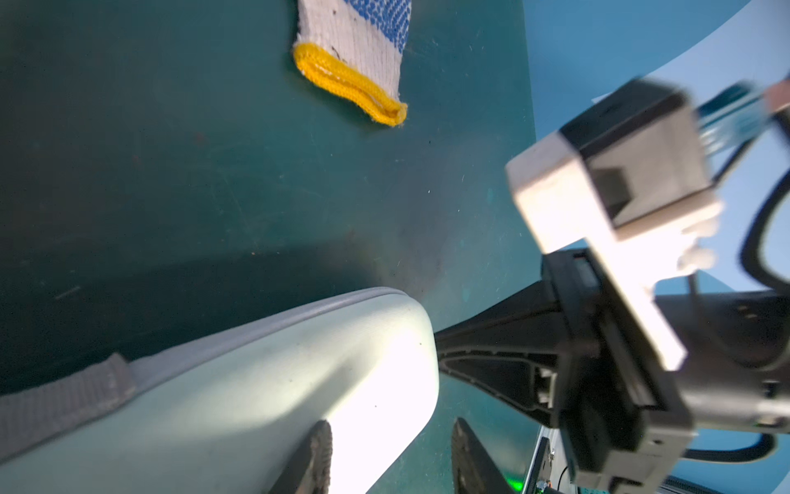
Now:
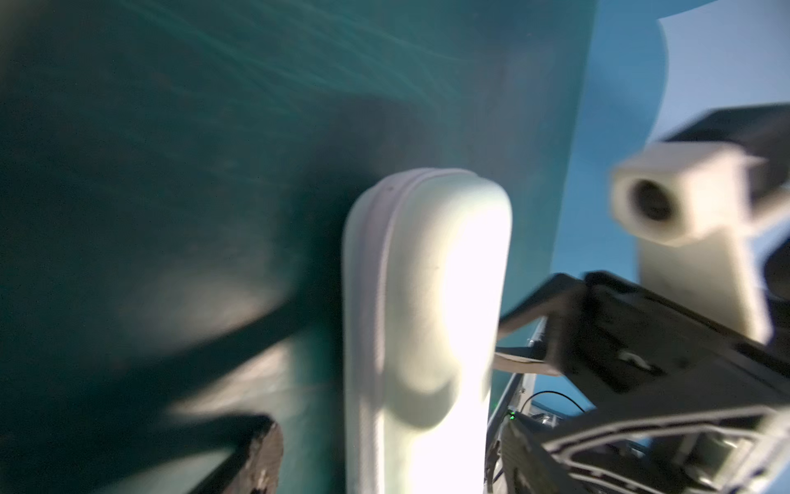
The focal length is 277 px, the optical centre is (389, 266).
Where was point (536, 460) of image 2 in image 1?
moved
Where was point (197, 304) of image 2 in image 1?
out of view
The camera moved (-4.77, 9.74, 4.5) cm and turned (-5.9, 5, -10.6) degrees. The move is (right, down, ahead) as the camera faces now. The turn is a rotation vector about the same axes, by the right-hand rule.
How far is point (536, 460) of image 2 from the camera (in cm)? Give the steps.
Same point in image 1: it moved, so can't triangulate
Estimated depth ≈ 7.2 cm
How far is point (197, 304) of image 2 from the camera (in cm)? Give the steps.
Same point in image 1: out of view, so can't triangulate
Estimated depth ≈ 6.5 cm
